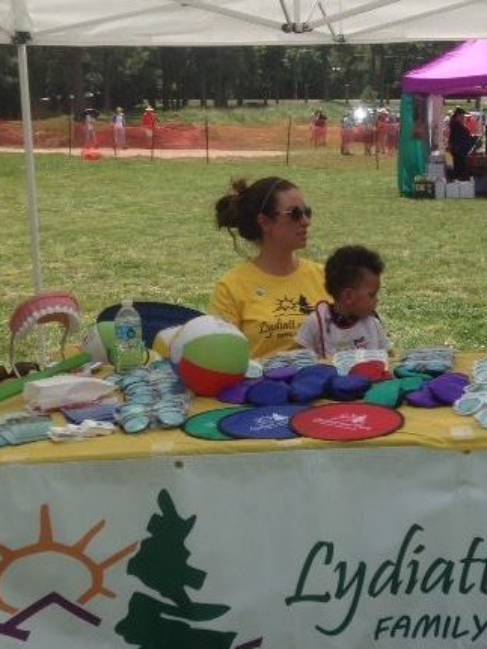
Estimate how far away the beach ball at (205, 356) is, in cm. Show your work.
Endpoints: (210, 314), (210, 397)
True size ≈ 18.6 cm
Size in the image = 397 − 314 = 83 px
Focal length ≈ 990 px
Distance = focal length × true size ÷ size in the image = 990 × 18.6 ÷ 83 = 221.9 cm
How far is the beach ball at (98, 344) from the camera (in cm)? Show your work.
Endpoints: (99, 322), (98, 361)
True size ≈ 10.3 cm
Size in the image = √((99 − 98)² + (361 − 322)²) = 39 px
Distance = focal length × true size ÷ size in the image = 990 × 10.3 ÷ 39 = 261.5 cm
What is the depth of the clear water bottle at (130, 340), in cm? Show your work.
Endpoints: (129, 300), (129, 369)
True size ≈ 17.4 cm
Size in the image = 369 − 300 = 69 px
Distance = focal length × true size ÷ size in the image = 990 × 17.4 ÷ 69 = 249.7 cm
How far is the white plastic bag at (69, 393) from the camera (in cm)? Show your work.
Endpoints: (23, 399), (113, 383)
True size ≈ 19.9 cm
Size in the image = √((113 − 23)² + (399 − 383)²) = 91 px
Distance = focal length × true size ÷ size in the image = 990 × 19.9 ÷ 91 = 216.5 cm
